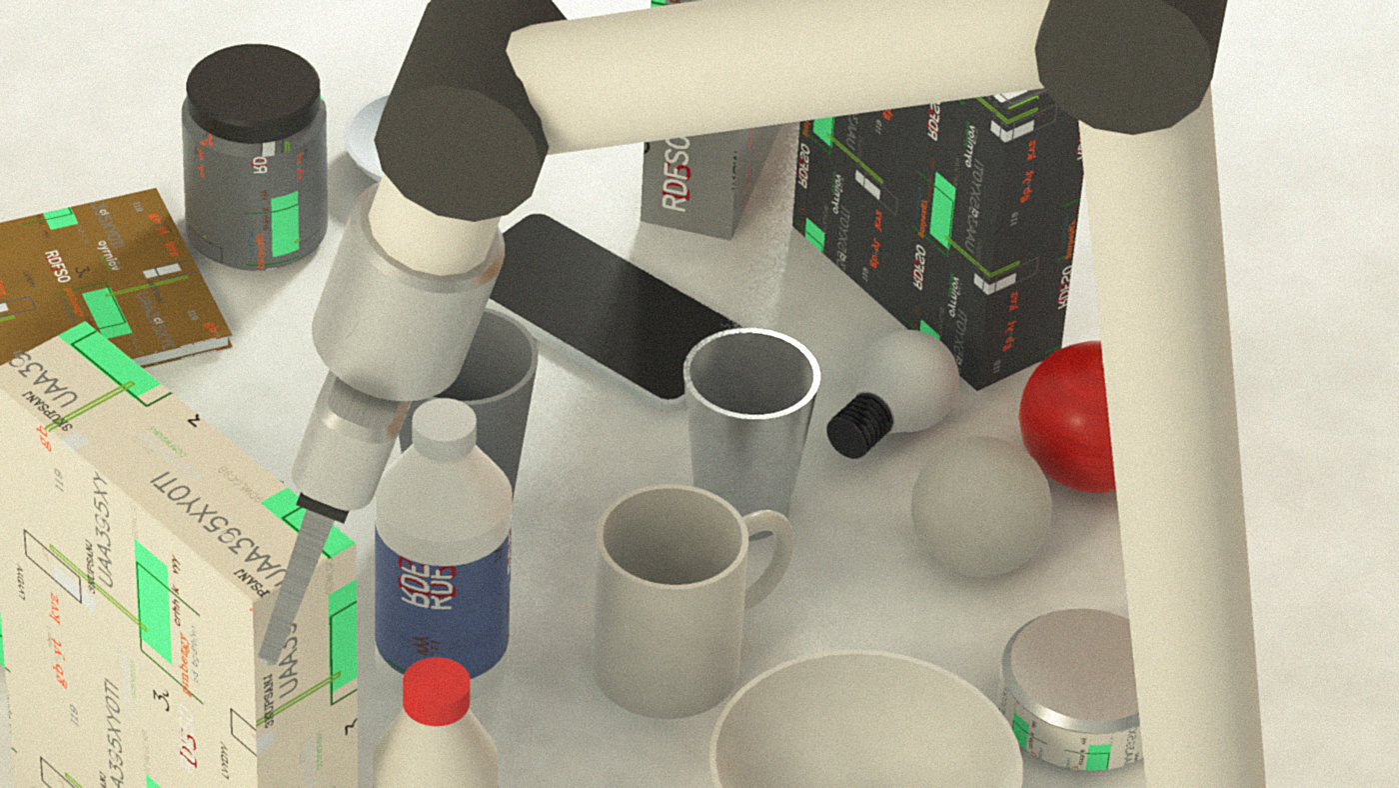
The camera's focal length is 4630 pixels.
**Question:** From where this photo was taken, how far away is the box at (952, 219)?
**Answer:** 7.9 ft

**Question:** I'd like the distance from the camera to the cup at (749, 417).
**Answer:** 7.5 ft

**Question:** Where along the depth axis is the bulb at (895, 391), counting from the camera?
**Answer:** 7.8 ft

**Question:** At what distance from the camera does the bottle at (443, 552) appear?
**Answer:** 7.2 ft

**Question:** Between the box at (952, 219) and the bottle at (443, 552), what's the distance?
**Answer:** 1.2 ft

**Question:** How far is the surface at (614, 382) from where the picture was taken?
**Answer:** 8.0 ft

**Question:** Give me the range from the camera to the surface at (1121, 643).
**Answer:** 7.4 ft

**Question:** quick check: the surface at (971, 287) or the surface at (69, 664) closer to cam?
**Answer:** the surface at (69, 664)

